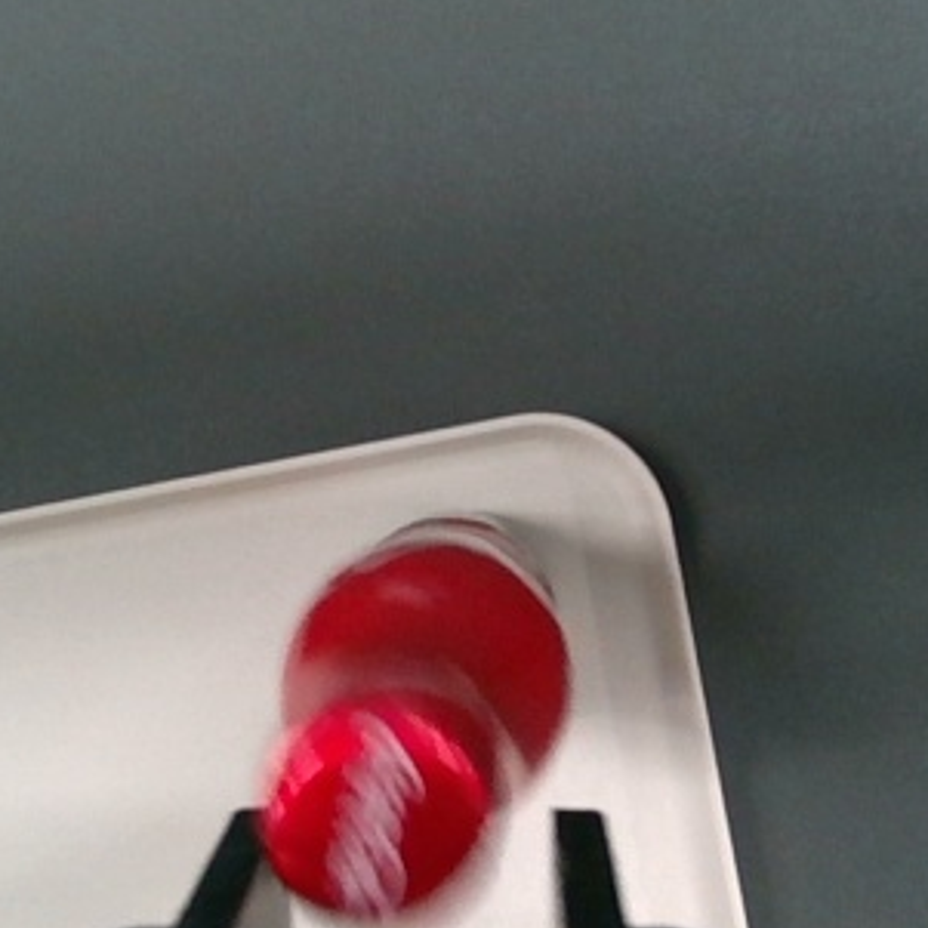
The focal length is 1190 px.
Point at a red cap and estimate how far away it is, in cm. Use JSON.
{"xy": [383, 787], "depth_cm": 13.8}
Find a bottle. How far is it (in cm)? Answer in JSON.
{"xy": [423, 664], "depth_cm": 16.4}
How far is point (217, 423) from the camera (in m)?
0.332
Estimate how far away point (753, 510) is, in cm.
31.6
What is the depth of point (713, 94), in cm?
32.8
